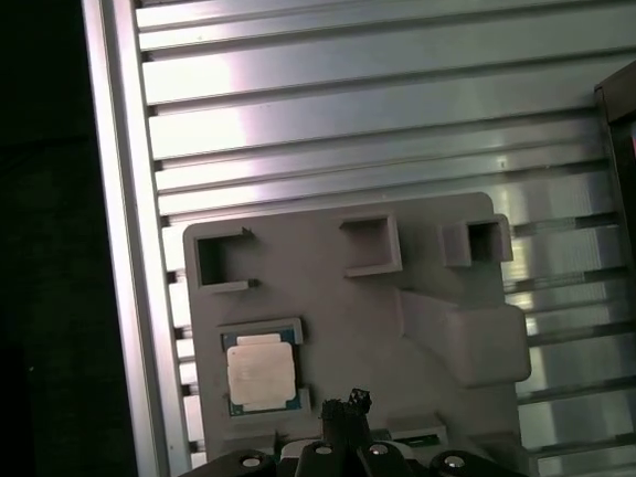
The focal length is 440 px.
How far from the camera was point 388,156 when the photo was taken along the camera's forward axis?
0.32 meters

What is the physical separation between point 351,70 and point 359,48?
0.057ft

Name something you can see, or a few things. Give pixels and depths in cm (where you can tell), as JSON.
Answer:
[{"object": "cpu", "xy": [263, 377], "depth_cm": 28.3}, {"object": "fixture block", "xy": [405, 277]}]

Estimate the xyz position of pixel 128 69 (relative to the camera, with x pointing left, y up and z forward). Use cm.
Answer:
(13.6, 12.1, 31.3)

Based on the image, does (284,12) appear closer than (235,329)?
No

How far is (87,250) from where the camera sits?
1127 millimetres

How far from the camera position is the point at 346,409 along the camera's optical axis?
0.15m

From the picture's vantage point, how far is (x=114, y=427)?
1.10 m

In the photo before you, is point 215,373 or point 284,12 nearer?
point 215,373

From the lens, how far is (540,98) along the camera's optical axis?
0.32 meters

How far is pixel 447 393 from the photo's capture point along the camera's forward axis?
0.30 meters

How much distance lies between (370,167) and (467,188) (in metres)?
0.07

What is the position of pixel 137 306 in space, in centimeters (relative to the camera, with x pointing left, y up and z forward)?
(12.7, -4.8, 30.4)

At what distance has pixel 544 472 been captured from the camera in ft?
1.01

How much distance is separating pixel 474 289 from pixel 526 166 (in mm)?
98

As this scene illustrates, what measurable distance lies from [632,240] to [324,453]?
0.948 feet

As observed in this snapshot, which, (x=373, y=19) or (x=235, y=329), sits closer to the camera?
(x=235, y=329)

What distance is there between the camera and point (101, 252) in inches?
44.35
